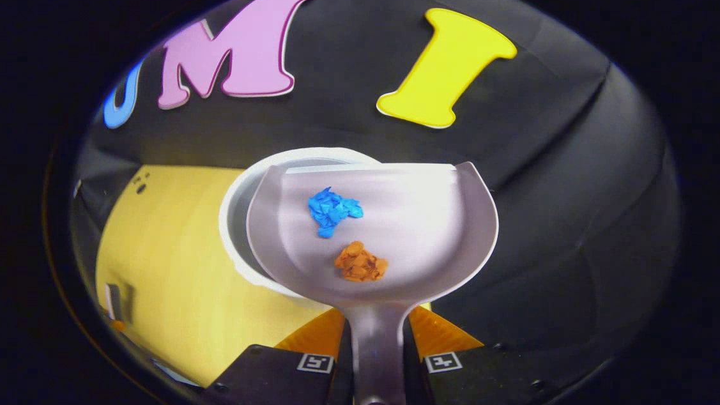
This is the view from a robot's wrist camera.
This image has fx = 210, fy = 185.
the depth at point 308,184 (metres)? About 0.20 m.
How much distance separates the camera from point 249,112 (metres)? 0.32 m.
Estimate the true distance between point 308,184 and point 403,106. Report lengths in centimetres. They're about 24 cm apart.
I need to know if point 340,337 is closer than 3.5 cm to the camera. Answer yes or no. no
